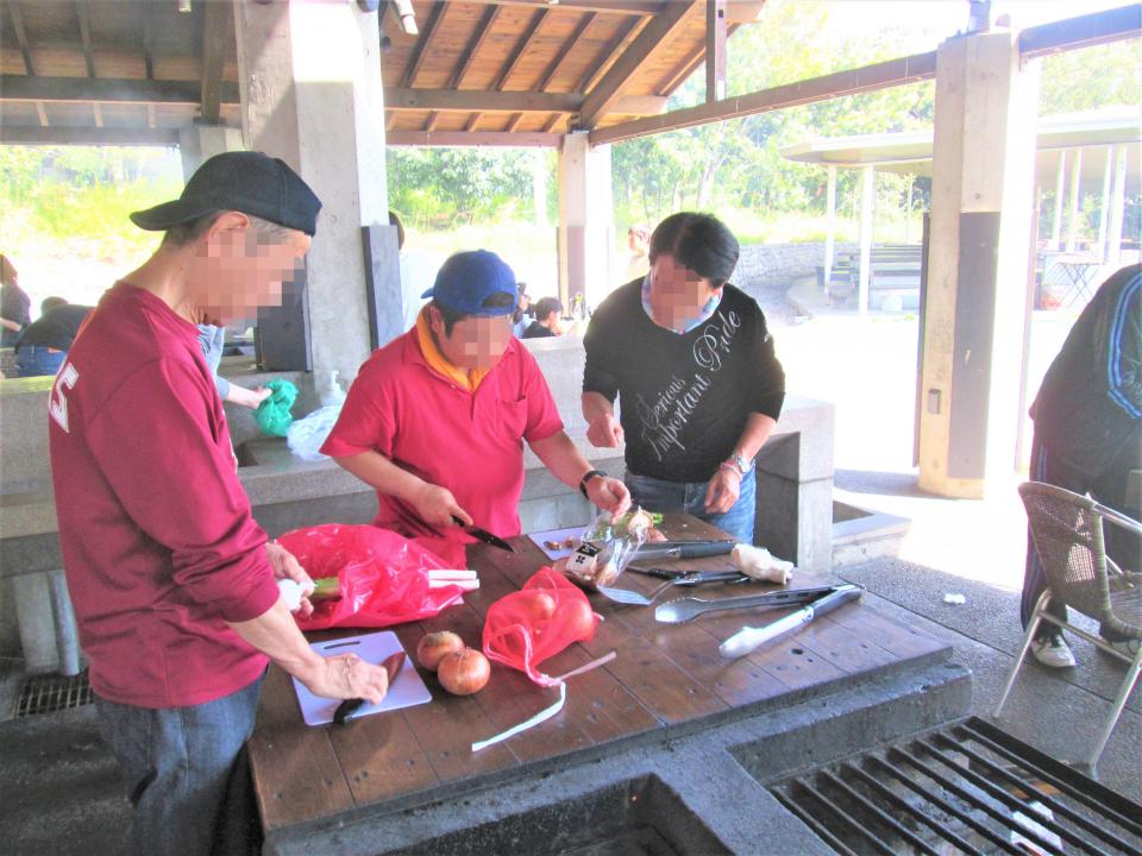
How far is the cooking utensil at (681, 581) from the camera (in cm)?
207.0
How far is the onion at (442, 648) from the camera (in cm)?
166.8
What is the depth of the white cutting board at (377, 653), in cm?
161.7
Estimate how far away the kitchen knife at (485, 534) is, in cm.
227.5
